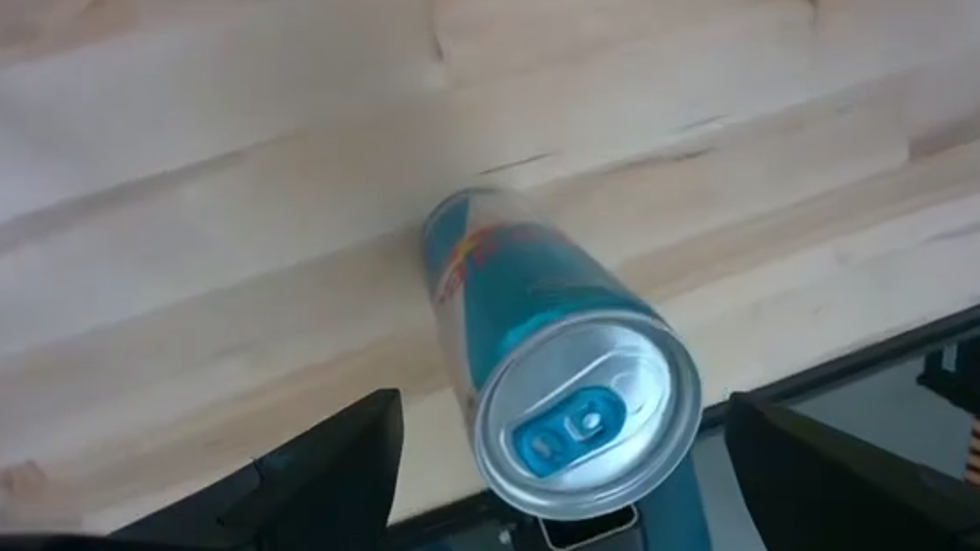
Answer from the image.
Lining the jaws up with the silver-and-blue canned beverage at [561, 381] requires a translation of 0.0 cm left and 0.2 cm up.
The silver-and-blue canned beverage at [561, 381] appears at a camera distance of 11.9 cm.
